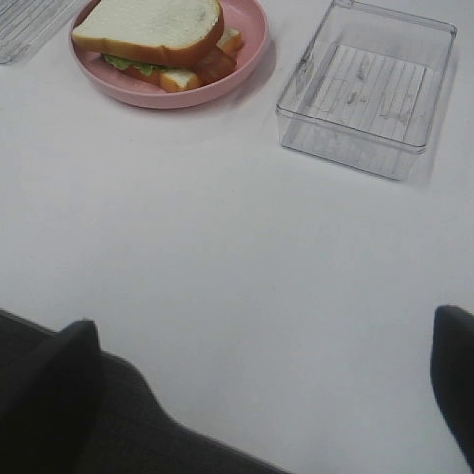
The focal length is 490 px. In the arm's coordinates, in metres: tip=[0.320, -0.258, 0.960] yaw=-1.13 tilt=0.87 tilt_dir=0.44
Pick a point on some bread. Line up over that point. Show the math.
Bread: pixel (174, 34)
Where the gripper would land: (246, 437)
Error right in the image ≈ -0.072 m
Error up in the image ≈ 0.351 m
Image right, in the arm's axes = (cos(yaw), sin(yaw)) = (cos(-1.13), sin(-1.13)) = (0.427, -0.904)
Image up, in the arm's axes = (-sin(yaw), cos(yaw)) = (0.904, 0.427)
Move = error right × image right + error up × image up = -0.072 × (0.427, -0.904) + 0.351 × (0.904, 0.427) = (0.287, 0.215) m
New position = tip + move = (0.320, -0.258) + (0.287, 0.215) = (0.607, -0.043) m
Distance to move = √(0.287² + 0.215²) = 0.359 m
Already lined up (within 0.02 m)? 0.359 ≥ 0.02, so no
